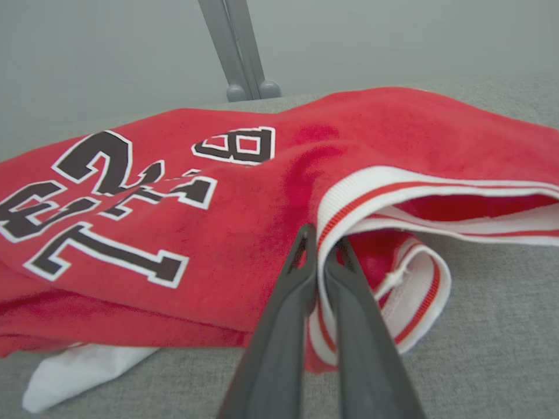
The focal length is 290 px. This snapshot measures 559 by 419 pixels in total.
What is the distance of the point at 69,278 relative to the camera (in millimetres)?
120

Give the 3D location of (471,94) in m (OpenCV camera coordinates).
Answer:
(0.175, -0.105, 0.243)

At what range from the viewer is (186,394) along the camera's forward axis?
134mm

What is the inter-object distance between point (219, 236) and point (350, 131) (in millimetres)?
84

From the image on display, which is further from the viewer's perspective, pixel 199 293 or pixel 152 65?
pixel 152 65

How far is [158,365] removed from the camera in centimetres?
14.4

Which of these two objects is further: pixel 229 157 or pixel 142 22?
pixel 142 22

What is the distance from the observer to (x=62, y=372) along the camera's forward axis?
0.451 ft

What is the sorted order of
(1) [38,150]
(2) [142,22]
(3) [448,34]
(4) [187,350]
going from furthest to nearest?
(2) [142,22] > (3) [448,34] > (1) [38,150] > (4) [187,350]

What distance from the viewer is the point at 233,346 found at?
141mm

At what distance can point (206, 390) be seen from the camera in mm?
133

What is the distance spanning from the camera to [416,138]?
13.4 cm

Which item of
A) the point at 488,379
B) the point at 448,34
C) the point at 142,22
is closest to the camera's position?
the point at 488,379

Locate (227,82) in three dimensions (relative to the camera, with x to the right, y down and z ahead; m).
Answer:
(-0.100, -0.250, 0.578)

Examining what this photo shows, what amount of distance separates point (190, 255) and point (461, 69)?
23.70 inches

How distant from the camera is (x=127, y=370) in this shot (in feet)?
0.478

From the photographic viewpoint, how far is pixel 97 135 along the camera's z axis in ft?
0.703

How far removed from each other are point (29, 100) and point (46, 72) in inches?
3.96

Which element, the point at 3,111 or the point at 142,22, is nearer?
the point at 142,22

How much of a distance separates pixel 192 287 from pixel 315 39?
0.509 meters

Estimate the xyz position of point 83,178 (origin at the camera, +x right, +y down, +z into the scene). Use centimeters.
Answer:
(-12.6, -2.0, 19.6)

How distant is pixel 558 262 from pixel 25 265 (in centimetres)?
25.4

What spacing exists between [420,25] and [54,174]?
543 mm
